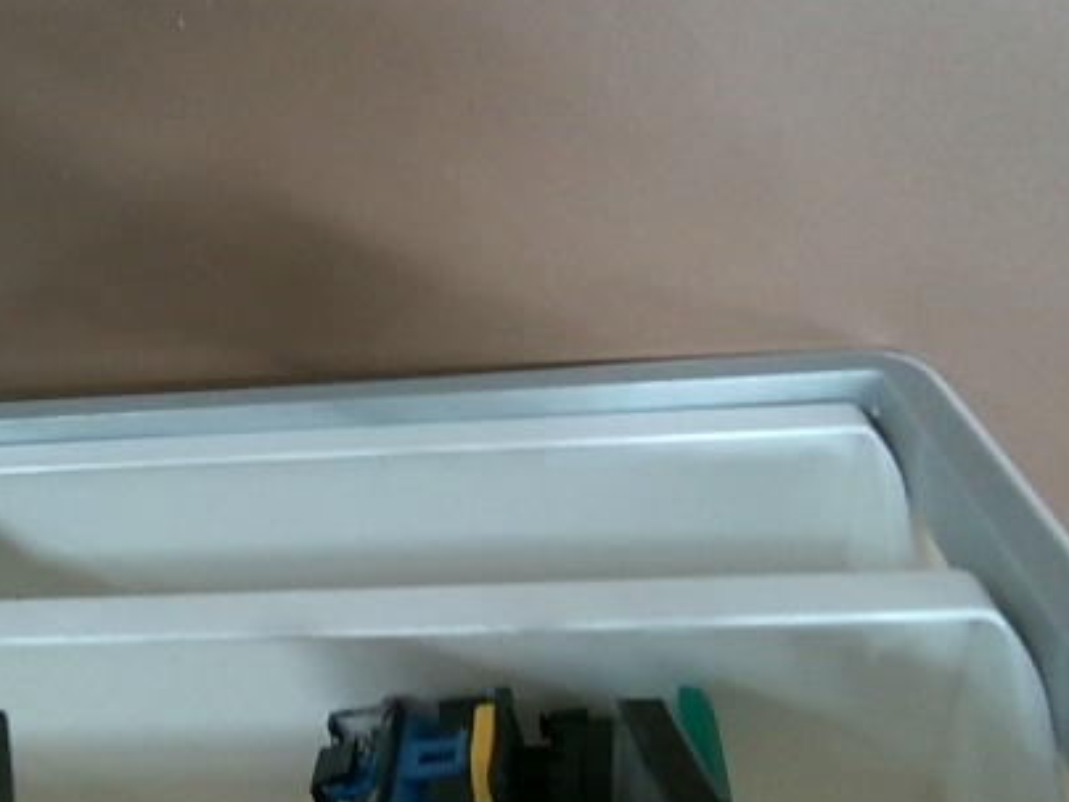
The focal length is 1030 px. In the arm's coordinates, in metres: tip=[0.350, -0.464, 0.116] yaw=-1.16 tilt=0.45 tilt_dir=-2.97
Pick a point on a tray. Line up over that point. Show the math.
Tray: pixel (324, 641)
Where the gripper would land: (319, 727)
Gap right in the image ≈ -0.004 m
Gap up in the image ≈ -0.010 m, after correcting for the viewing angle (in raw pixels, the point is above the landing spot)
Image right, in the arm's axes = (cos(yaw), sin(yaw)) = (cos(-1.16), sin(-1.16)) = (0.399, -0.917)
Image up, in the arm's axes = (-sin(yaw), cos(yaw)) = (0.917, 0.399)
Move = gap right * image right + gap up * image up = -0.004 * (0.399, -0.917) + (-0.010) * (0.917, 0.399) = (-0.011, 0.000) m
Goal = tip + move = (0.350, -0.464) + (-0.011, 0.000) = (0.339, -0.464) m
Distance to move = sqrt((-0.011)^2 + 0.000^2) = 0.011 m
Lined up to begin with (within 0.02 m)? 0.011 < 0.02, so yes
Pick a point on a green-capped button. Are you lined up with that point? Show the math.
Green-capped button: pixel (482, 787)
Where the gripper would land: (319, 727)
Gap right in the image ≈ 0.027 m
Gap up in the image ≈ -0.021 m
Image right, in the arm's axes = (cos(yaw), sin(yaw)) = (cos(-1.16), sin(-1.16)) = (0.399, -0.917)
Image up, in the arm's axes = (-sin(yaw), cos(yaw)) = (0.917, 0.399)
Move = gap right * image right + gap up * image up = 0.027 * (0.399, -0.917) + (-0.021) * (0.917, 0.399) = (-0.008, -0.033) m
Goal = tip + move = (0.350, -0.464) + (-0.008, -0.033) = (0.342, -0.497) m
Distance to move = sqrt((-0.008)^2 + (-0.033)^2) = 0.034 m
Lined up (within 0.02 m)? 0.034 >= 0.02, so no
